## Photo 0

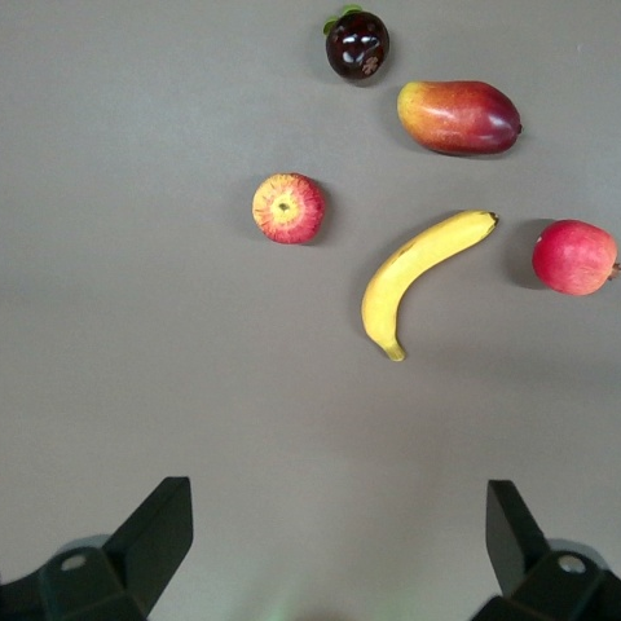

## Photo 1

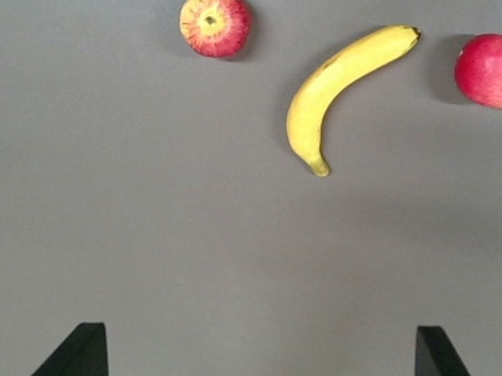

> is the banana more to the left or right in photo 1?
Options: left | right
right
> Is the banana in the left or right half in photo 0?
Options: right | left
right
